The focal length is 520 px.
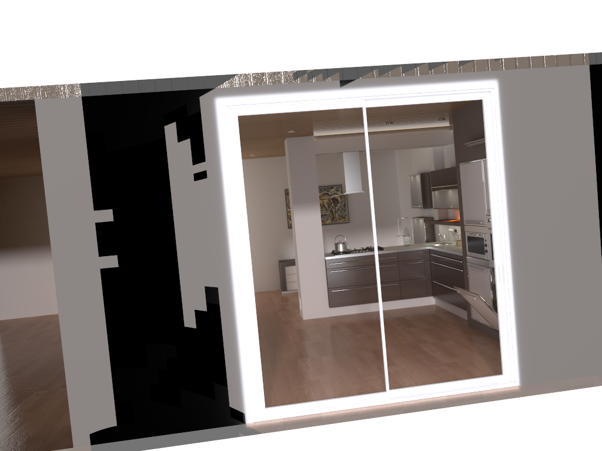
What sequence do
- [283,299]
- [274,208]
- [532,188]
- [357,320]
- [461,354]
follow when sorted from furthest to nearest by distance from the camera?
[274,208] > [283,299] > [357,320] > [461,354] > [532,188]

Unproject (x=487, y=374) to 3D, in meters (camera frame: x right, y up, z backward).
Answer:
(1.73, -1.38, -4.84)

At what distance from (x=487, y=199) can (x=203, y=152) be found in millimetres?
3342

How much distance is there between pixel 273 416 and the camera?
4.25m

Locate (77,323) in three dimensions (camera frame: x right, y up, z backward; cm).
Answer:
(-173, -76, -403)

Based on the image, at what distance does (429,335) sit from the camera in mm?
6328

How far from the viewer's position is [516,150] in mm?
4419

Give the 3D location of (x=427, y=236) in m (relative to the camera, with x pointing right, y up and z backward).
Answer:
(2.11, -0.18, -8.69)

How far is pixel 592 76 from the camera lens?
14.7 ft

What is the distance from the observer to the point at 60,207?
157 inches

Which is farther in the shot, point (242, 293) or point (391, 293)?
point (391, 293)

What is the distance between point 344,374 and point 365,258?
281 centimetres

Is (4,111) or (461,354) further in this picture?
(461,354)

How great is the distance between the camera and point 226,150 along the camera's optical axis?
13.5 feet

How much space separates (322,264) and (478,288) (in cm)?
235

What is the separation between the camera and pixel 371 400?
437cm

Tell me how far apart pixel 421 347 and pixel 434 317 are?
1.41 meters

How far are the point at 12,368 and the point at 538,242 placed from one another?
20.4ft

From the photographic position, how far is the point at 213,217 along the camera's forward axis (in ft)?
13.5

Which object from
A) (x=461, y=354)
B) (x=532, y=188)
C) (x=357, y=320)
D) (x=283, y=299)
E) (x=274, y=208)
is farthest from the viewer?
(x=274, y=208)

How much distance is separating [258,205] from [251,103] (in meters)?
6.44

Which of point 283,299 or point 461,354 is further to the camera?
point 283,299

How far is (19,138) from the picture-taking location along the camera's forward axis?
5.64 m
